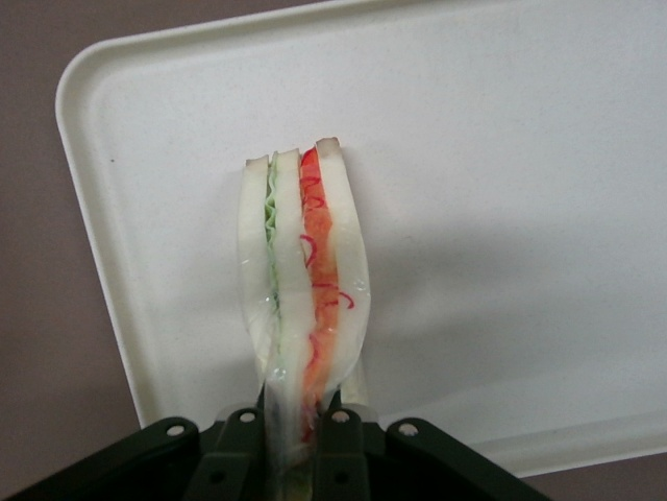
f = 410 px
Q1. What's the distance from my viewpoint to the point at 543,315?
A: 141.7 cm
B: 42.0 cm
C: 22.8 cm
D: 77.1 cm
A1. C

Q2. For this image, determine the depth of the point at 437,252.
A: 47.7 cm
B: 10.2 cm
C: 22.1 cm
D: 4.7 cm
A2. C

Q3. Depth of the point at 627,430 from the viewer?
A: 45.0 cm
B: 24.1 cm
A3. B

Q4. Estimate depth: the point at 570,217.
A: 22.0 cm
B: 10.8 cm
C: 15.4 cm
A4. A

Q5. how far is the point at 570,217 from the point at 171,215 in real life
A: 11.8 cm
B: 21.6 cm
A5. B

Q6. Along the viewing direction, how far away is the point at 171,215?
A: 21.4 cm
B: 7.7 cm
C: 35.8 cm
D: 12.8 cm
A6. A

